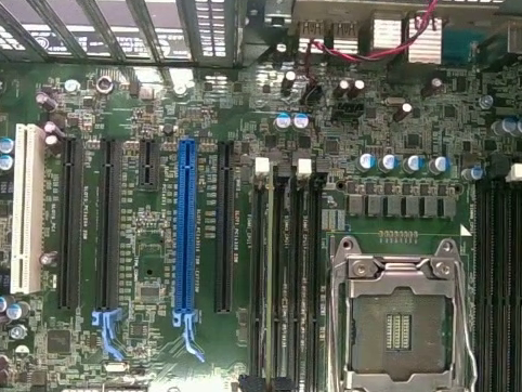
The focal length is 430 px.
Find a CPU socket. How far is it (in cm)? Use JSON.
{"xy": [396, 327], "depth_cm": 23.2}
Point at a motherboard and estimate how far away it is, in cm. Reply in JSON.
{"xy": [335, 230], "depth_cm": 23.5}
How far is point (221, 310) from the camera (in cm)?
22.8
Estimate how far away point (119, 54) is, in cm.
22.4
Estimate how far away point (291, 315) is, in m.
0.231
